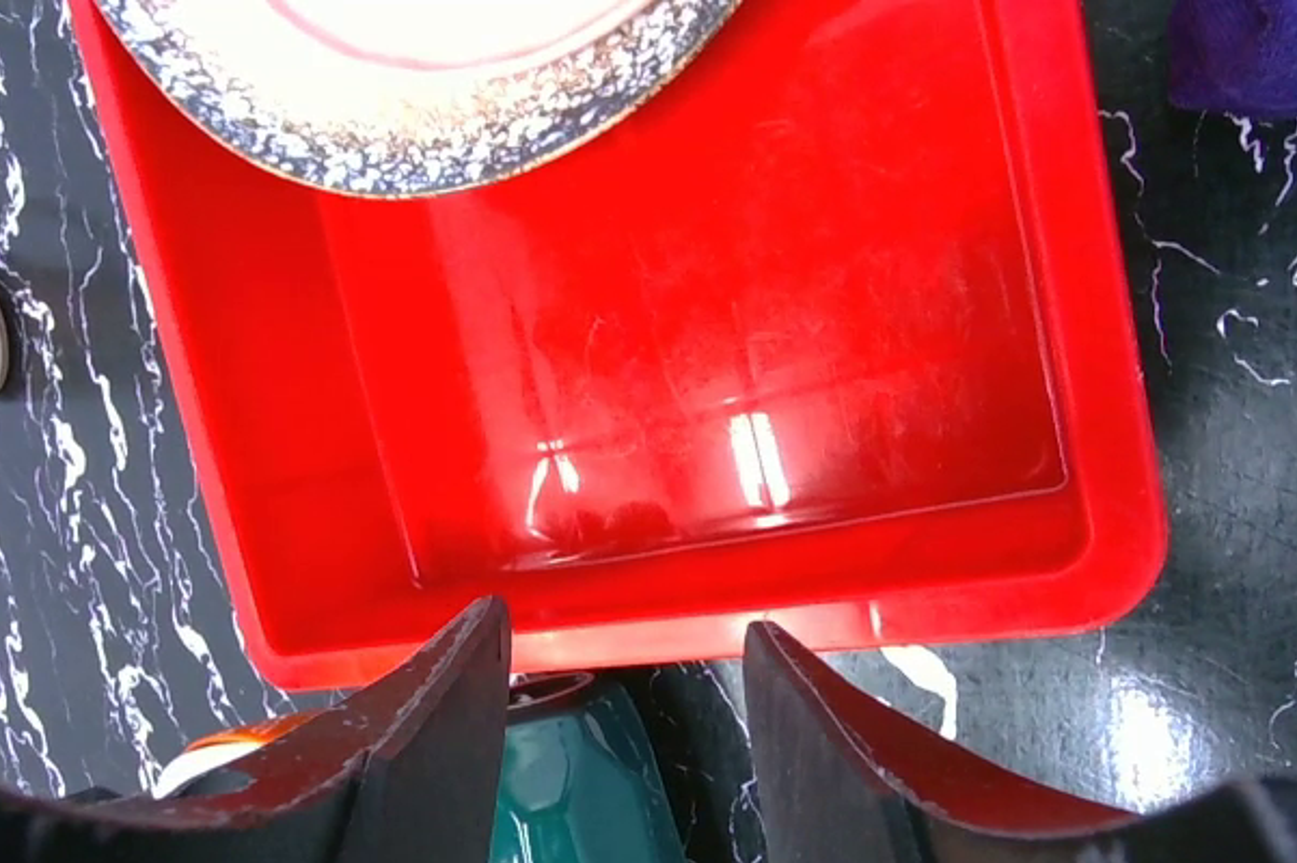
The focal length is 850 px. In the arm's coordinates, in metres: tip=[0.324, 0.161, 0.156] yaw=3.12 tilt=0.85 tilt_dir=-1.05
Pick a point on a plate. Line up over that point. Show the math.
Plate: pixel (383, 98)
Where the gripper would land: (827, 532)
Offset right in the picture ≈ -0.141 m
Offset up in the picture ≈ 0.136 m
Picture right, in the arm's axes = (cos(yaw), sin(yaw)) = (cos(3.12), sin(3.12)) = (-1.000, 0.022)
Picture up, in the arm's axes = (-sin(yaw), cos(yaw)) = (-0.022, -1.000)
Move = offset right × picture right + offset up × picture up = -0.141 × (-1.000, 0.022) + 0.136 × (-0.022, -1.000) = (0.138, -0.139) m
Target = tip + move = (0.324, 0.161) + (0.138, -0.139) = (0.462, 0.022) m
Distance to move = √(0.138² + (-0.139)²) = 0.196 m
Already lined up (within 0.02 m)? 0.196 ≥ 0.02, so no
